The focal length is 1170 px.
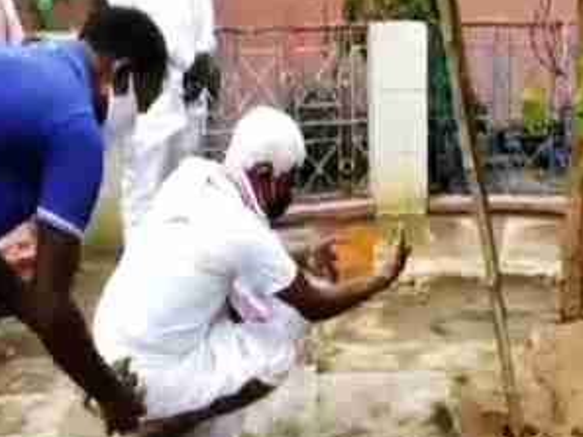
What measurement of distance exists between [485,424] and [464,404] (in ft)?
0.55

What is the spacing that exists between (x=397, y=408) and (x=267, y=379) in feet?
2.43

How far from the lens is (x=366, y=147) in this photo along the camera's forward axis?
23.6 feet

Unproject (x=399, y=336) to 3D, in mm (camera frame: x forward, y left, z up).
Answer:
(4876, -451, -492)

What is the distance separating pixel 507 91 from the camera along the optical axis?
8.42 m

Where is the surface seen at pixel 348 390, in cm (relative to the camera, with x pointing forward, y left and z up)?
(417, -20, -61)

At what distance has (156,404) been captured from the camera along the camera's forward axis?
3.26 meters

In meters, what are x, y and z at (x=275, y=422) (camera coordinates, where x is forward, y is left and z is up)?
(3.91, 0.05, -0.68)

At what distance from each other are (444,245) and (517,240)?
424 millimetres

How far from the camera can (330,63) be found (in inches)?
280

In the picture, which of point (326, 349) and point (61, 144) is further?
point (326, 349)

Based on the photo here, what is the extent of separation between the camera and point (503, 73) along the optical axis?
844 centimetres

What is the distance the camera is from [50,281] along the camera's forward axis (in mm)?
2348

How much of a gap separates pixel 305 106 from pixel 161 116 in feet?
8.85

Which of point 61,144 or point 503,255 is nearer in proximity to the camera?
point 61,144

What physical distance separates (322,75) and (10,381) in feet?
11.1

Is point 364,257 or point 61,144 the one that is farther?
point 364,257

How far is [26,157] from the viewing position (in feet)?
7.68

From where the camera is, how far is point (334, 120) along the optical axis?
7128 mm

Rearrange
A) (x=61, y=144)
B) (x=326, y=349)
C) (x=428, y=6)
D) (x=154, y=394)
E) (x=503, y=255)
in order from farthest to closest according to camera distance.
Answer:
(x=428, y=6)
(x=503, y=255)
(x=326, y=349)
(x=154, y=394)
(x=61, y=144)

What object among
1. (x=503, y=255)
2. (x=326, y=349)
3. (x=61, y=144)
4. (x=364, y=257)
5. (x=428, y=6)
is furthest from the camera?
(x=428, y=6)

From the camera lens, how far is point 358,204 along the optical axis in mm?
6844

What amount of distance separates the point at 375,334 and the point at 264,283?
5.54 feet
